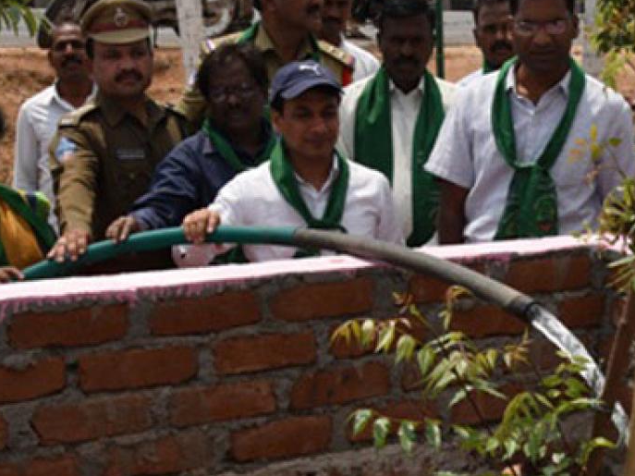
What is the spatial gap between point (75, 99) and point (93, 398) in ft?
8.92

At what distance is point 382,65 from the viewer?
189 inches

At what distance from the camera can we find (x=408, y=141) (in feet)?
15.2

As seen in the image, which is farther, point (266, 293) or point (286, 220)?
point (286, 220)

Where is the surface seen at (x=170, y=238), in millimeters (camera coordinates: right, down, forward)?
(-379, 0, 3508)

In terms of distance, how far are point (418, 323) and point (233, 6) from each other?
31.7 ft

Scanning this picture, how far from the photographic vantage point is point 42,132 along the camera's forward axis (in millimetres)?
5429

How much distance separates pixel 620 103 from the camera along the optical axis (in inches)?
158

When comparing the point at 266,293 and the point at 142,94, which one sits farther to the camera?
the point at 142,94

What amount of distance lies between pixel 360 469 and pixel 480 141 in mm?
1198

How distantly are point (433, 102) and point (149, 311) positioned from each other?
6.28 ft

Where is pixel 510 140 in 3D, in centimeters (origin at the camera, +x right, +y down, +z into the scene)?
(58, -29, 402)

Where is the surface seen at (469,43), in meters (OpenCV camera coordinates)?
(1.67, -2.14, 14.84)

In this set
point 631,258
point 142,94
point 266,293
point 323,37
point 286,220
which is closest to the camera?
point 631,258

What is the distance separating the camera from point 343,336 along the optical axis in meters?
3.17

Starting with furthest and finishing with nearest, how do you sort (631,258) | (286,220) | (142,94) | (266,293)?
(142,94) → (286,220) → (266,293) → (631,258)

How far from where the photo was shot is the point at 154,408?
3.11 metres

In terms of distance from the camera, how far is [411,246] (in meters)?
4.48

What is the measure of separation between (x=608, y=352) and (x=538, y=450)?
1443mm

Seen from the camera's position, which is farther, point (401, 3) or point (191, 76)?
point (191, 76)

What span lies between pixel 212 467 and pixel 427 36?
209 cm

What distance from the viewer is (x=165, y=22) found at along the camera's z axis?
13123mm

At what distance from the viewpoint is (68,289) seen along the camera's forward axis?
300 centimetres
